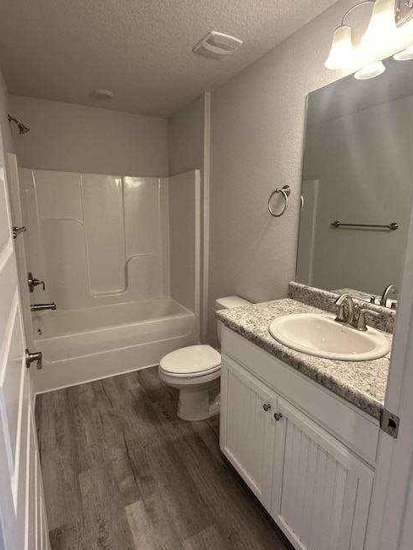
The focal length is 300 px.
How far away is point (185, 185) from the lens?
2.84m

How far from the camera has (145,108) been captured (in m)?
2.81

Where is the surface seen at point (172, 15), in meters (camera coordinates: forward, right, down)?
(1.49, -0.18, -1.33)

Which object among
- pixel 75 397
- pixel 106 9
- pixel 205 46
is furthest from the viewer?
pixel 75 397

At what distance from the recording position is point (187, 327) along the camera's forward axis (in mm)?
2883

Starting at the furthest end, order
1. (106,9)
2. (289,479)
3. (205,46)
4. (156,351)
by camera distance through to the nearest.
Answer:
(156,351) > (205,46) > (106,9) > (289,479)

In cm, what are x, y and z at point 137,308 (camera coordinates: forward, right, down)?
(330, -77, 36)

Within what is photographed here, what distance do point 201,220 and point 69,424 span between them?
189 cm

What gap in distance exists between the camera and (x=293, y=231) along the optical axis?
5.92 ft

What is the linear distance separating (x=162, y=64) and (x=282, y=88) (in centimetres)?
83

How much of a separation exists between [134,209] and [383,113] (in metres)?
2.41

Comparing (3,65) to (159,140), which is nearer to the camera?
(3,65)

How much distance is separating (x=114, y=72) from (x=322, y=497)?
264cm

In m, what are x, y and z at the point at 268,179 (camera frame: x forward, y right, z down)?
(1.93, 0.40, -0.62)

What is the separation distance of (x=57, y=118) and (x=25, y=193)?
75 centimetres

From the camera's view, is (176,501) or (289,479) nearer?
(289,479)

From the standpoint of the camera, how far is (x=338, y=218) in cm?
156

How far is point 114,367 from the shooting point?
2.60m

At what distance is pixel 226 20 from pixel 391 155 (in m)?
1.10

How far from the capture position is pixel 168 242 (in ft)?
11.1

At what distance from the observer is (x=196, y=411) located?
2.07 metres

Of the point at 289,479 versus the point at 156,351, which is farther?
the point at 156,351

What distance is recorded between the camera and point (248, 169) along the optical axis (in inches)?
82.1
